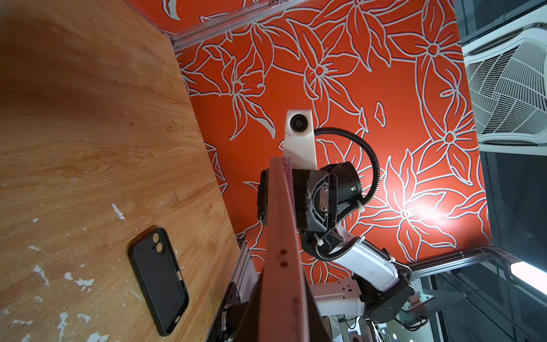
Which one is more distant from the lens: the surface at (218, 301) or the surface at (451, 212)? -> surface at (451, 212)
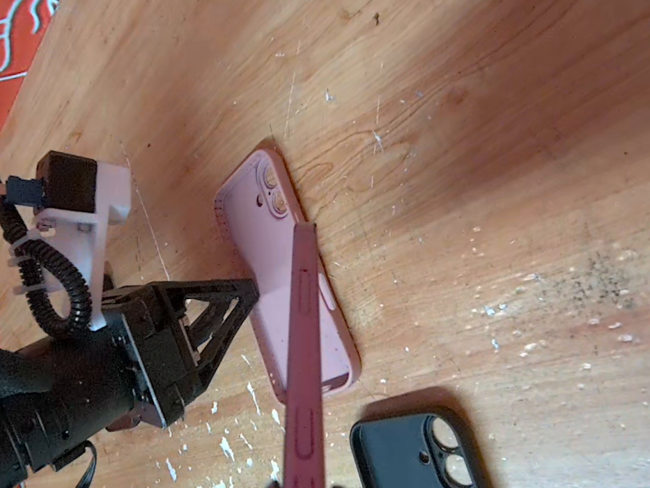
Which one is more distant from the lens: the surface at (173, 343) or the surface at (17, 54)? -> surface at (17, 54)
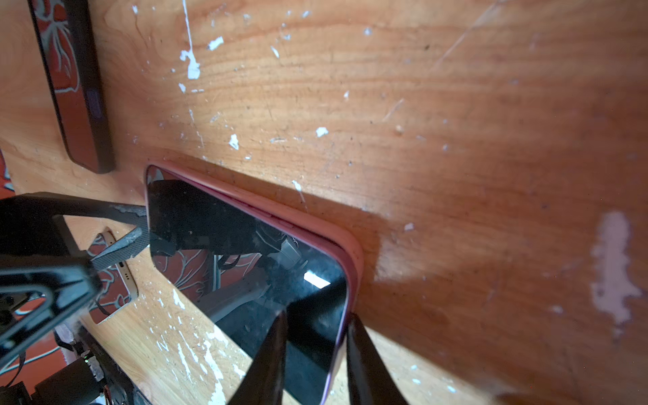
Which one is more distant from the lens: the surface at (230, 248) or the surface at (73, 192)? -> surface at (73, 192)
